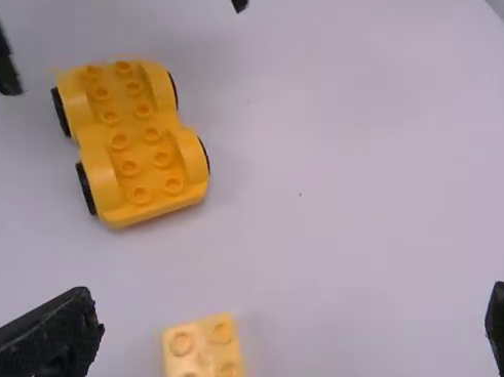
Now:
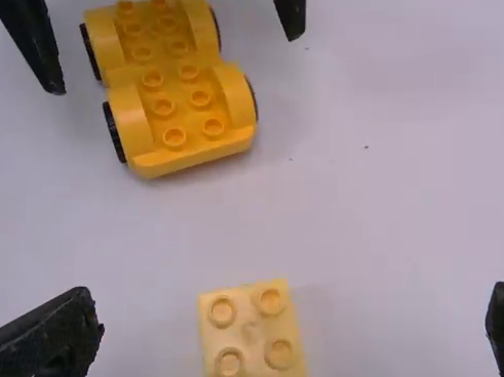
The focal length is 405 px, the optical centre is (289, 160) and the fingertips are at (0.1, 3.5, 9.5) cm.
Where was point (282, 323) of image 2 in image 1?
[230, 349]
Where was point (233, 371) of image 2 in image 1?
out of view
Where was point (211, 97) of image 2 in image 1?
[171, 158]
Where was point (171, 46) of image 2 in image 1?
[136, 110]
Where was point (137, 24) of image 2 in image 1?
[104, 88]
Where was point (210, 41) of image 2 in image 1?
[170, 105]
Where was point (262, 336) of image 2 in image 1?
[213, 361]
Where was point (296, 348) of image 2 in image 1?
[240, 369]
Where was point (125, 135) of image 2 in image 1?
[97, 192]
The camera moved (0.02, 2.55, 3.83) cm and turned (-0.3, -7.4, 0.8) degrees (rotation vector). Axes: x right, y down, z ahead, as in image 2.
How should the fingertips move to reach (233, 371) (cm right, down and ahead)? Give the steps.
In image 1: out of view, so can't triangulate
Depth by eye ≈ 12.3 cm
Right of the camera = (x − centre x) × depth / focal length = (233 − 289) × 12.3 / 405 = -1.7 cm
Down from the camera = (y − centre y) × depth / focal length = (371 − 160) × 12.3 / 405 = 6.4 cm
Offset = (right, down, depth) − fingertips = (-1.7, 6.4, 12.3) − (0.1, 3.5, 9.5) = (-1.8, 2.9, 2.8) cm
Between the fingers? no
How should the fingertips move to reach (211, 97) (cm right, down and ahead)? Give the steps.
In image 1: (171, 158)
Lens distortion: small
Without the rotation = (171, 158) rotated by (0.3, 7.4, -0.8) degrees = (226, 157)
Shift in y = 157 − 97 = 60 px
Pixels from centre = 157 − 160 = -3 px
Depth = (focal length × move down − pixels from centre × move ahead) / shift = (405 × 2.55 − (-3) × 3.83) / 60 = (1032.75 − (-11.49)) / 60 = 1044.24 / 60 = 17.4 cm
Right of the camera = (x − centre x) × depth / focal length = (211 − 289) × 17.4 / 405 = -3.4 cm
Down from the camera = (y − centre y) × depth / focal length = (97 − 160) × 17.4 / 405 = -2.7 cm
Offset = (right, down, depth) − fingertips = (-3.4, -2.7, 17.4) − (0.1, 3.5, 9.5) = (-3.5, -6.2, 7.9) cm
Between the fingers? no
